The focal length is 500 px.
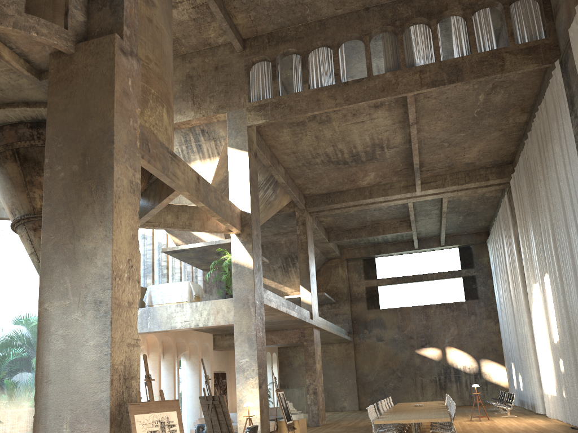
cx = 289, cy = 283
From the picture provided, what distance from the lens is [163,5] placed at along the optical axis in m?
10.5

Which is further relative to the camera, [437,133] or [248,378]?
[437,133]

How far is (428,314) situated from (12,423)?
37.3 meters

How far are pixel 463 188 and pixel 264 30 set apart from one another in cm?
986

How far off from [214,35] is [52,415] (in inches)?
472

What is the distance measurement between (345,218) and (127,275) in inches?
728

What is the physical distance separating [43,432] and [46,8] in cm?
716

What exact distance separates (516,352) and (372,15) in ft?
50.0

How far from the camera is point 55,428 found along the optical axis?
5.93 meters

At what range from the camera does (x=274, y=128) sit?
15195 mm

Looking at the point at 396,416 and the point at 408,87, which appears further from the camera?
the point at 408,87

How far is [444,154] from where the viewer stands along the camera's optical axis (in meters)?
17.7

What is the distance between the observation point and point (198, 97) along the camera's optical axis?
1449 cm

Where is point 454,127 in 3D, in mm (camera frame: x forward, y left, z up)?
(15765, -5247, 4975)

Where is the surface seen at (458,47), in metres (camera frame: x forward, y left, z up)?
(12.90, -4.40, 6.14)

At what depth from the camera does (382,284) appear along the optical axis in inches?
1136

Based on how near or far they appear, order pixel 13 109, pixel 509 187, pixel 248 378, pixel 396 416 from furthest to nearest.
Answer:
pixel 509 187
pixel 248 378
pixel 396 416
pixel 13 109

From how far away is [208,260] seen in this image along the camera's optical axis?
17718mm

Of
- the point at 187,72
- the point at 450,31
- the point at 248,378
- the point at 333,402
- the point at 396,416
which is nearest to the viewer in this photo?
the point at 396,416

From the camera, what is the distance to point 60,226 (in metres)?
6.45

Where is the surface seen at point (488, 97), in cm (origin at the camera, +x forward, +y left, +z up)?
(1417, -570, 533)

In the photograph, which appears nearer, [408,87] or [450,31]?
[408,87]

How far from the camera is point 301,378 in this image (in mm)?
28876
